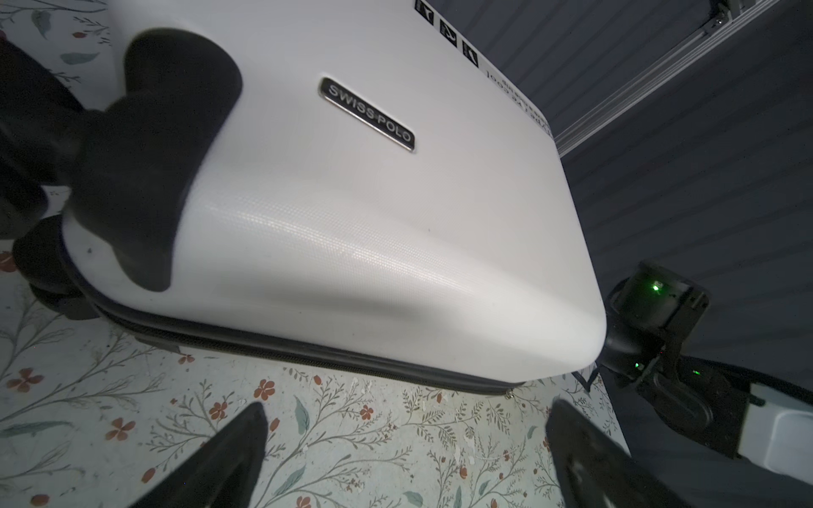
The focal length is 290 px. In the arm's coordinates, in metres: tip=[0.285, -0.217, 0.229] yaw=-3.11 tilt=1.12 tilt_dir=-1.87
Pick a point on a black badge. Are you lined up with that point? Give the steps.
Black badge: at (334, 92)
Where the gripper would land, going straight down: (397, 419)
Offset right in the picture ≈ -0.043 m
Offset up in the picture ≈ 0.137 m
Picture right, in the arm's axes = (cos(yaw), sin(yaw)) = (cos(-3.11), sin(-3.11)) = (-1.000, -0.032)
Picture up, in the arm's axes = (-sin(yaw), cos(yaw)) = (0.032, -1.000)
Move = offset right · picture right + offset up · picture up = -0.043 · (-1.000, -0.032) + 0.137 · (0.032, -1.000) = (0.047, -0.136) m
Target = tip + move = (0.285, -0.217) + (0.047, -0.136) = (0.332, -0.353) m
Distance to move = √(0.047² + (-0.136)²) = 0.144 m
Lined up (within 0.02 m)? 0.144 ≥ 0.02, so no
